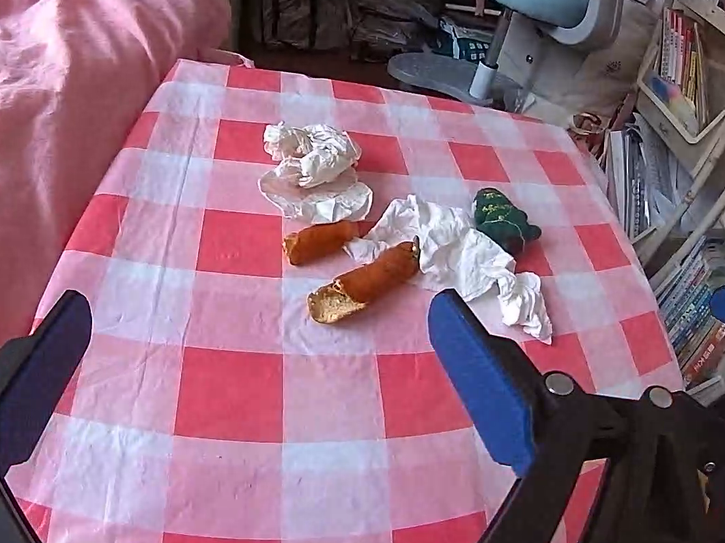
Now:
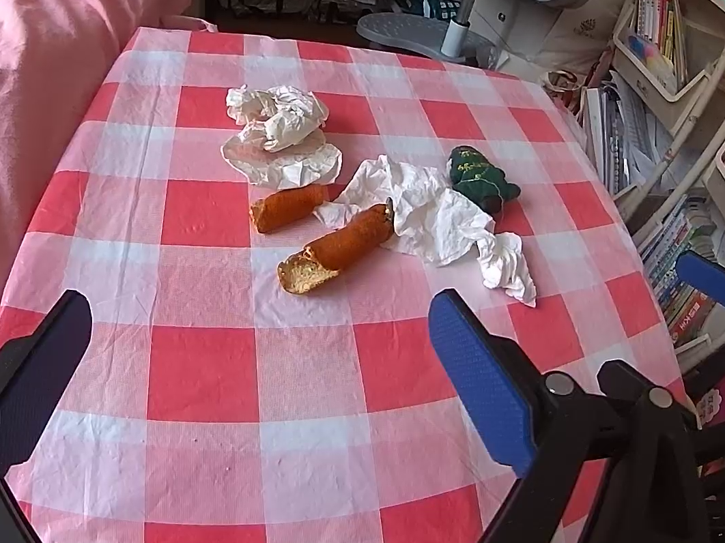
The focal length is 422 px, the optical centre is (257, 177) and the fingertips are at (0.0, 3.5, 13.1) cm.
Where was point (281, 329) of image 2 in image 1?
[307, 356]
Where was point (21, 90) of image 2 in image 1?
[63, 112]
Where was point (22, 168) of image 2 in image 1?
[61, 186]
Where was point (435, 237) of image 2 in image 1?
[458, 275]
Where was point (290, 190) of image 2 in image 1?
[322, 225]
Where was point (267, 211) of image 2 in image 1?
[300, 244]
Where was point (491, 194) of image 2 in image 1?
[513, 235]
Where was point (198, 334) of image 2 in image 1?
[228, 357]
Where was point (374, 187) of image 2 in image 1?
[402, 225]
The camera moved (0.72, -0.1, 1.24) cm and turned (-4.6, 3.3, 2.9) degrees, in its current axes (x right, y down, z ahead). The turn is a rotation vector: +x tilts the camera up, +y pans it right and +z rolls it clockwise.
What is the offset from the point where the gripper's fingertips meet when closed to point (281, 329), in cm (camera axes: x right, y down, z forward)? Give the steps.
Same point in image 1: (307, 356)
Lens distortion: too large to triangulate
Depth by eye ~ 21.9 cm
Right of the camera ~ 1.3 cm
Down from the camera ~ 8.3 cm
Offset = (right, down, depth) - fingertips = (1.3, 8.3, 21.9) - (0.0, 3.5, 13.1) = (1.3, 4.8, 8.8) cm
Would the fingertips close on that exact spot? no
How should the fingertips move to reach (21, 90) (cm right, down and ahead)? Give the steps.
Same point in image 1: (63, 112)
Lens distortion: too large to triangulate
Depth by eye ~ 28.7 cm
Right of the camera ~ -18.4 cm
Down from the camera ~ -6.8 cm
Offset = (right, down, depth) - fingertips = (-18.4, -6.8, 28.7) - (0.0, 3.5, 13.1) = (-18.4, -10.3, 15.6) cm
Would the fingertips close on that exact spot? no
